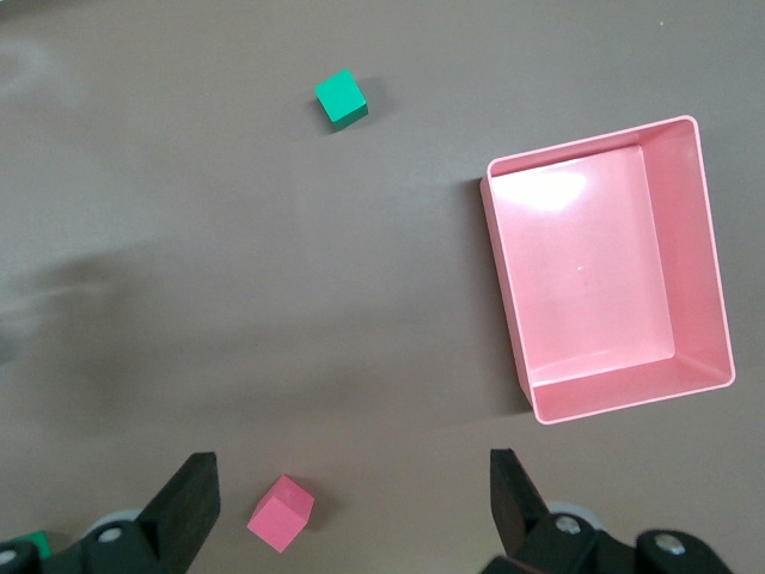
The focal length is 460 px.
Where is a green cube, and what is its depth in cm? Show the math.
Location: (343, 102)
Opposite edges: (324, 109), (359, 89)
Size in the image = √((359 − 324)² + (109 − 89)²) = 40 px
Real size ≈ 5.0 cm
Depth = focal length × real size ÷ size in the image = 460 × 5.0 ÷ 40 = 57.5 cm
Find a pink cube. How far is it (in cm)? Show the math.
Location: (282, 511)
Opposite edges: (263, 499), (301, 529)
Size in the image = √((301 − 263)² + (529 − 499)²) = 48 px
Real size ≈ 6.6 cm
Depth = focal length × real size ÷ size in the image = 460 × 6.6 ÷ 48 = 63.2 cm
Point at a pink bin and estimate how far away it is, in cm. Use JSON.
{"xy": [601, 232], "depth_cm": 62.5}
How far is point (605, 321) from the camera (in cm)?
63.7
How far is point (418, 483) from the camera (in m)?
0.67
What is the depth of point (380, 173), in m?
0.62
